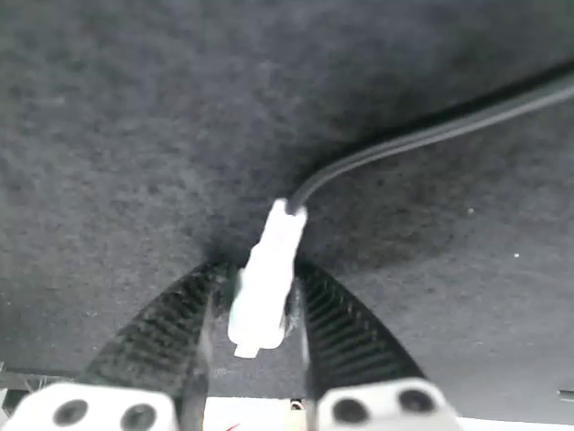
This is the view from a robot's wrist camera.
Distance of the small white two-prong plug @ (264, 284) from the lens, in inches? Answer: approximately 4.6 inches
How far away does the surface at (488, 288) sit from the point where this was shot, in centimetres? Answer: approximately 13.7 centimetres
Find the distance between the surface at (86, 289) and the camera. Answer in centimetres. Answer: approximately 13.5 centimetres
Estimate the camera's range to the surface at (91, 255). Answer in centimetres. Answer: approximately 11.9 centimetres
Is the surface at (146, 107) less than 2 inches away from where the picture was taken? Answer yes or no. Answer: no
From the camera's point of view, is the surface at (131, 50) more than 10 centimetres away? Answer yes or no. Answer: no
